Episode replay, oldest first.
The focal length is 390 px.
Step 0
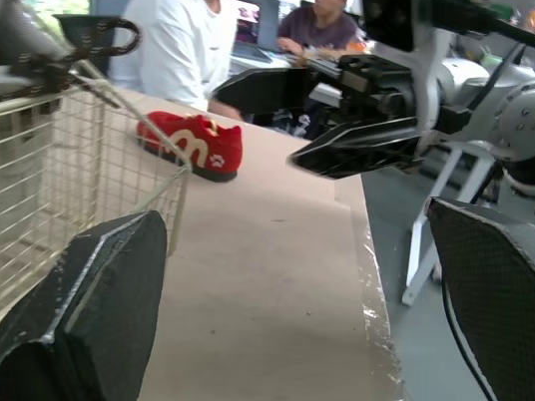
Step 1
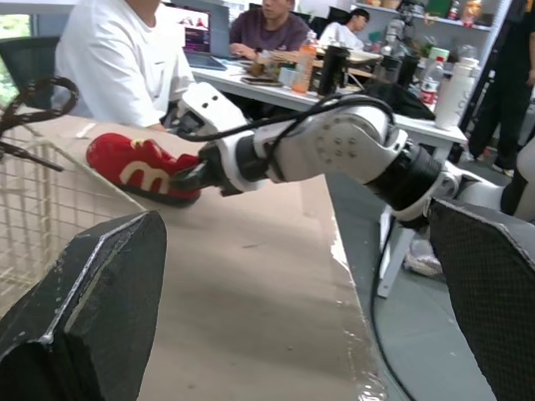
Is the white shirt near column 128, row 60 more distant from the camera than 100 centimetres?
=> No
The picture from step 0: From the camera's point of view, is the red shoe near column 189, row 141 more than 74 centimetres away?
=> No
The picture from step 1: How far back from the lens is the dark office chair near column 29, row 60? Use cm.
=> I'd estimate 102.1 centimetres.
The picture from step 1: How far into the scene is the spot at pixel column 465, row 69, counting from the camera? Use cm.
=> Depth: 121.6 centimetres.
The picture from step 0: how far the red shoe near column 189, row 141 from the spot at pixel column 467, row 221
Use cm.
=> Roughly 40.9 centimetres in a straight line.
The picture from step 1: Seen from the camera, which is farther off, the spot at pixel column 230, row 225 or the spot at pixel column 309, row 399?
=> Looks like the spot at pixel column 230, row 225.
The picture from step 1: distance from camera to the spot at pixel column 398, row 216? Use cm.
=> Estimated at 35.8 centimetres.
